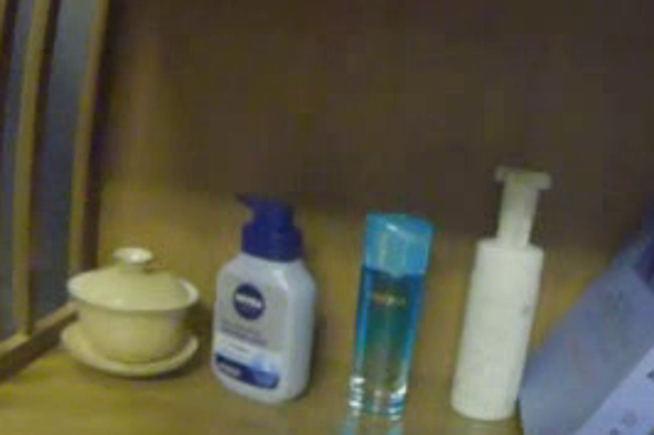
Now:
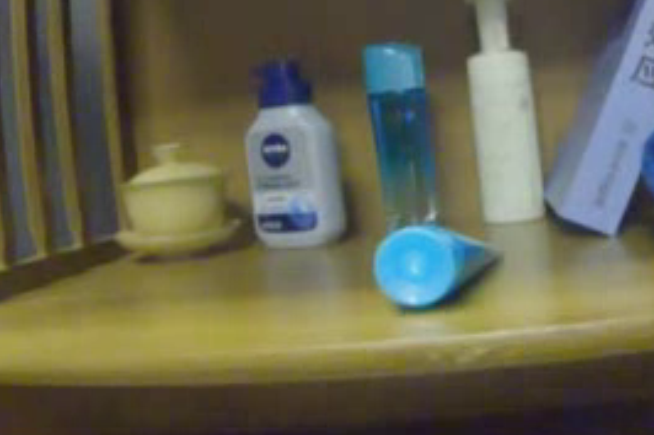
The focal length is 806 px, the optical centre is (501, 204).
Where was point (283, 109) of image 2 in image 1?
[267, 263]
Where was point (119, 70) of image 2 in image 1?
[97, 125]
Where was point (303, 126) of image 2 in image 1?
[284, 287]
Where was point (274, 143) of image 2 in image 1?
[248, 295]
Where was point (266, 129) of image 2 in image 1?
[243, 276]
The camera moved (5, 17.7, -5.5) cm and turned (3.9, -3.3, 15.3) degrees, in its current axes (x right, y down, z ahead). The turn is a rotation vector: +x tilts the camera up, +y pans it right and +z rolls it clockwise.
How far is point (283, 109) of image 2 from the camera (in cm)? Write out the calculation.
Match in image 1: (267, 263)
Lens distortion: too large to triangulate
Estimated depth ≈ 51.9 cm
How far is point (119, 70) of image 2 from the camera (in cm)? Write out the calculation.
Match in image 1: (97, 125)
Lens distortion: too large to triangulate
Estimated depth ≈ 59.2 cm
